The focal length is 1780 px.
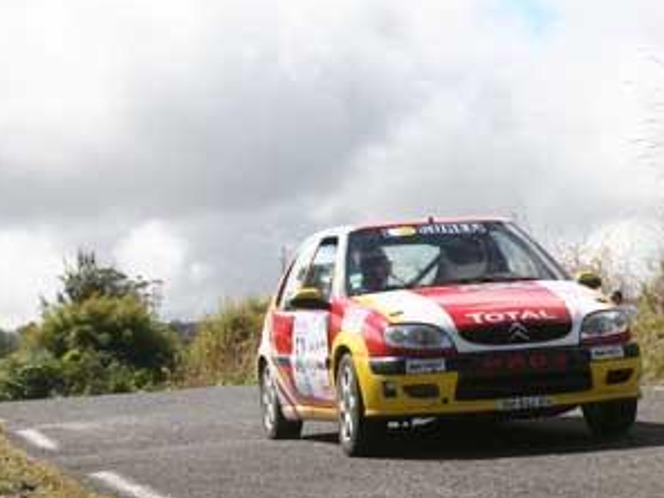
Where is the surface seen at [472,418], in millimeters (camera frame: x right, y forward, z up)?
(865, 10938, -1048)

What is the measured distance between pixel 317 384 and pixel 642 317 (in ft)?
21.7

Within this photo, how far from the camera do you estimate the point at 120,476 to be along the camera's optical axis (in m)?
10.4

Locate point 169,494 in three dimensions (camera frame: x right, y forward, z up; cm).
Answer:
(-83, 918, -126)

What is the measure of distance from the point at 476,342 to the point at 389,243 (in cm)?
166

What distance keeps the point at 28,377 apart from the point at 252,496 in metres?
44.3

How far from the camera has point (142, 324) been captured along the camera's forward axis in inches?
2190

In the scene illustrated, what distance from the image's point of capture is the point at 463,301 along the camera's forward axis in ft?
35.1

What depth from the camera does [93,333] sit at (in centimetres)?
5515

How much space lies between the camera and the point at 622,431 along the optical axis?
10.7 m

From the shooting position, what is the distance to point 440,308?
10569 millimetres

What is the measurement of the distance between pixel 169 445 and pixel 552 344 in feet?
11.8

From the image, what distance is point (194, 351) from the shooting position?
3867 cm

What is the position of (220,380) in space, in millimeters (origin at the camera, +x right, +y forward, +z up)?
(-2121, 34393, -2525)

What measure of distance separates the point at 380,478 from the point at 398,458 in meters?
1.13

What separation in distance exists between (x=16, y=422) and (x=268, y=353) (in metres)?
6.39

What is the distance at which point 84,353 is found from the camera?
53.9m

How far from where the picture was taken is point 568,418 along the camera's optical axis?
12.5 m
